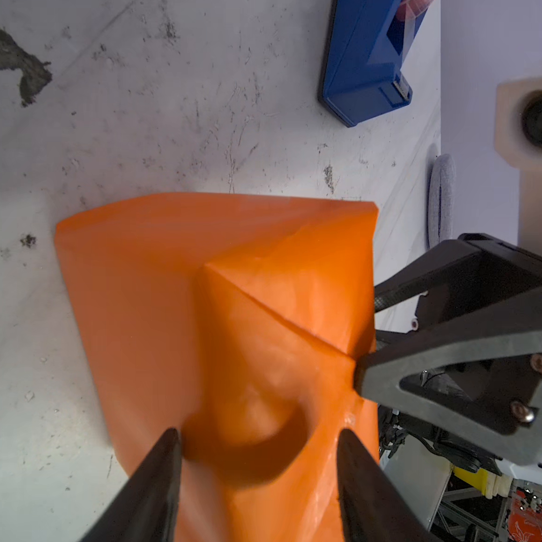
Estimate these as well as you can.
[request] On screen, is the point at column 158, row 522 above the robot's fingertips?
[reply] No.
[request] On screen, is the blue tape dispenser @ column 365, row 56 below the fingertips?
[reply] No.
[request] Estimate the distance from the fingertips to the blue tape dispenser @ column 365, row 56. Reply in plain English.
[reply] I'd put it at 28.6 cm.
